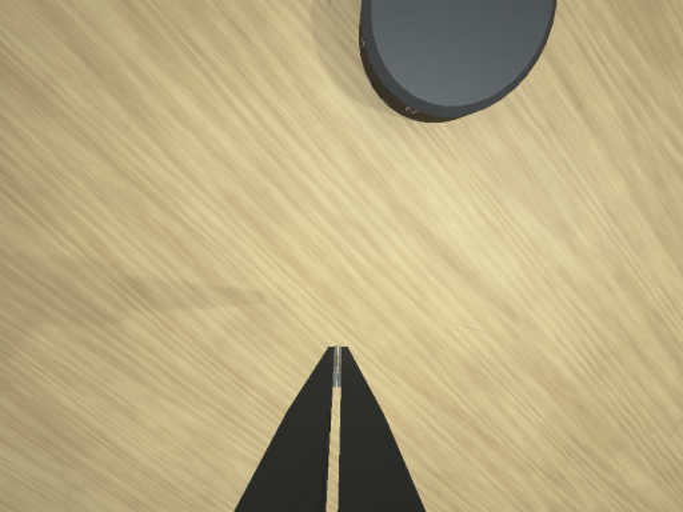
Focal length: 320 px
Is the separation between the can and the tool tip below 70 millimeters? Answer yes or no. no
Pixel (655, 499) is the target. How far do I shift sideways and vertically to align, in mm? right 261 millimeters / down 179 millimeters
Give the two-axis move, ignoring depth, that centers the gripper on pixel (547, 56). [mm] right 112 millimeters / up 144 millimeters
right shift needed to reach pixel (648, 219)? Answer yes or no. yes
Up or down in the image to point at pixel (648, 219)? up
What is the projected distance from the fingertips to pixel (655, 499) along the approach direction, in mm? 65 millimeters
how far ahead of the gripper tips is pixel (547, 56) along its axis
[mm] 60 millimeters
